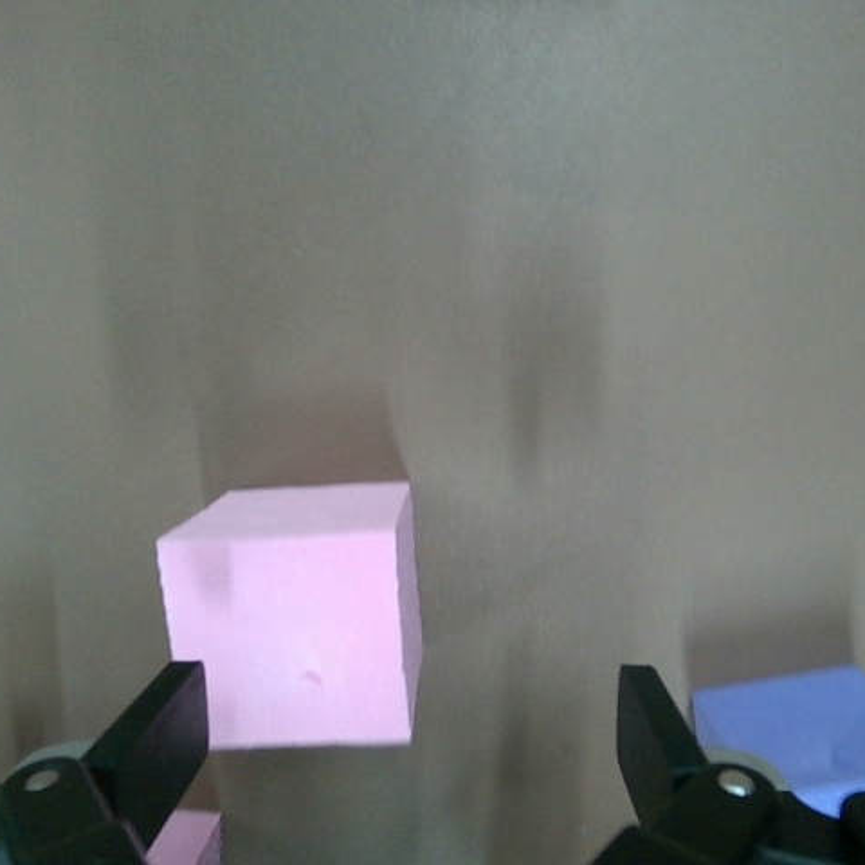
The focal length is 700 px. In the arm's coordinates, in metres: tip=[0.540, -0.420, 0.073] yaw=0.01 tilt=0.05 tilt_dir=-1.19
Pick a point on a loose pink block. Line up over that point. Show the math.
Loose pink block: pixel (292, 615)
Where the gripper would land: (417, 644)
Error right in the image ≈ -0.032 m
Error up in the image ≈ 0.014 m
Image right, in the arm's axes = (cos(yaw), sin(yaw)) = (cos(0.01), sin(0.01)) = (1.000, 0.010)
Image up, in the arm's axes = (-sin(yaw), cos(yaw)) = (-0.010, 1.000)
Move = error right × image right + error up × image up = -0.032 × (1.000, 0.010) + 0.014 × (-0.010, 1.000) = (-0.032, 0.014) m
New position = tip + move = (0.540, -0.420) + (-0.032, 0.014) = (0.508, -0.406) m
Length of the move = √((-0.032)² + 0.014²) = 0.035 m
Lined up to begin with (within 0.02 m)? 0.035 ≥ 0.02, so no
